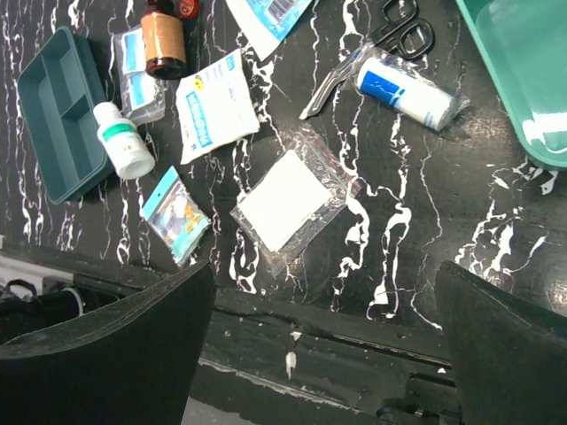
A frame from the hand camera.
- If the camera swivels sideways, in which direction, left or right, is the divided teal tray at [60, 90] lost before it is ever centred?
- right
- If this photo were mirrored side-to-side, on which side of centre would the brown bottle at [164, 55] be: left or right?
- right
- Which half of the photo would a careless crop have to discard to lose the divided teal tray at [60, 90], right or left?
- left
- If rows were numbered upward starting from the bottom edge, which of the brown bottle at [164, 55] or the white bottle at [133, 161] would be in a higher-numbered row?
- the brown bottle
